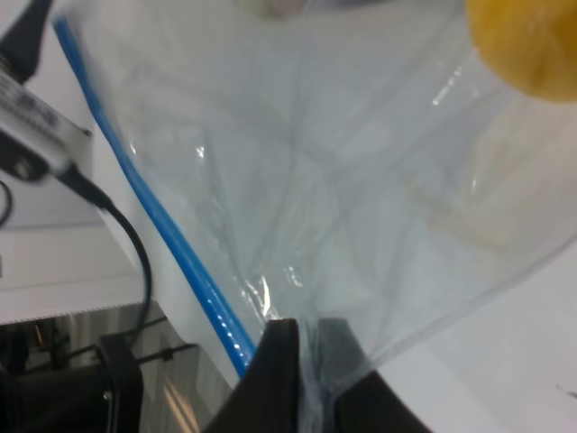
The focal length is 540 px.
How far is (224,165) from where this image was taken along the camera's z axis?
0.440m

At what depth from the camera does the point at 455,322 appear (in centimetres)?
27.3

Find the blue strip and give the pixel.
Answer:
(179, 262)

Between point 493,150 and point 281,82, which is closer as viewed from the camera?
point 493,150

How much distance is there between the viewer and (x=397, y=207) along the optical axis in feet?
1.022

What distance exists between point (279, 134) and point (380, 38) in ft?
0.363

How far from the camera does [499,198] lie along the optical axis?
0.258 m

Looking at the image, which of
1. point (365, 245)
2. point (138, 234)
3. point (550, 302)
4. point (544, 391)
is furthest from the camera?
point (138, 234)

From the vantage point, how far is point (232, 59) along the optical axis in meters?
0.435

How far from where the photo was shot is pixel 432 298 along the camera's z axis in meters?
0.292

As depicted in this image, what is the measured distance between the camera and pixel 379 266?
32.4 cm

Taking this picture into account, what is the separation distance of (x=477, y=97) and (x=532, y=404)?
19.4cm

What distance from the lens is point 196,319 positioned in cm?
54.5

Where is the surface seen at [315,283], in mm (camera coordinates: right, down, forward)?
(19, 43, 363)

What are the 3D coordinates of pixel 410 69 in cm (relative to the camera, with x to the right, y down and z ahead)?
(6.7, -8.2, 29.8)

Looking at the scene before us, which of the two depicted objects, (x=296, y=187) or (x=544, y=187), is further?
(x=296, y=187)

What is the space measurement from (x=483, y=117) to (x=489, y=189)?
0.114 feet

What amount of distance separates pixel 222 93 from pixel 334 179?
14.8 centimetres
